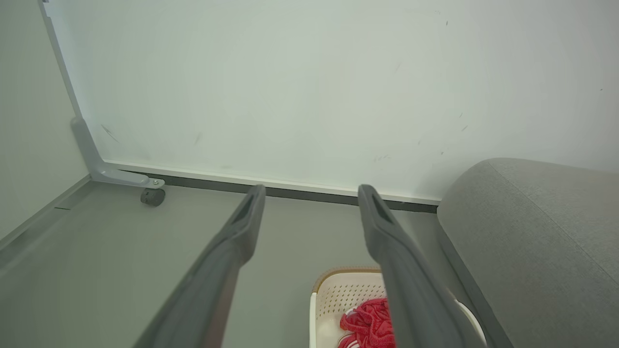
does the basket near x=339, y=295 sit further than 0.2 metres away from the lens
yep

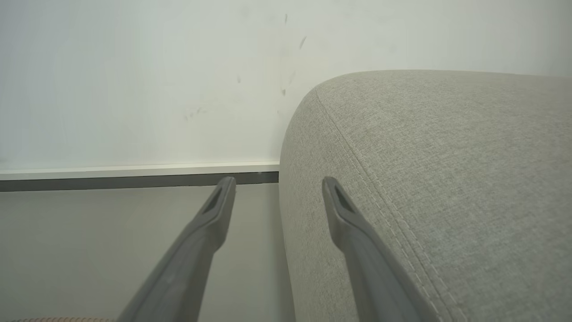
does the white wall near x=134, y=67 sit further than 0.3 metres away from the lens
yep

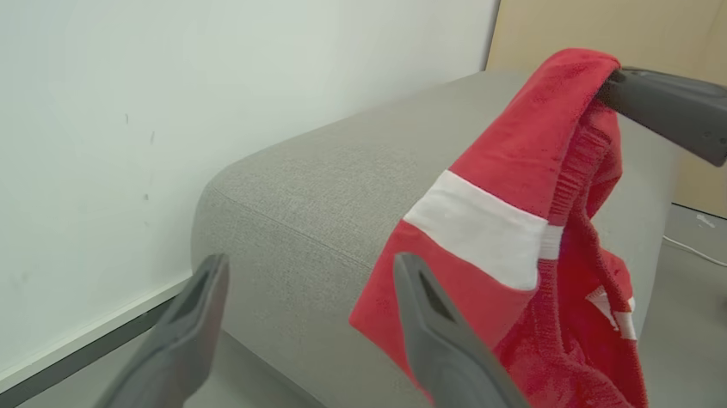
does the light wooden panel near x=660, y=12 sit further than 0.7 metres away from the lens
yep

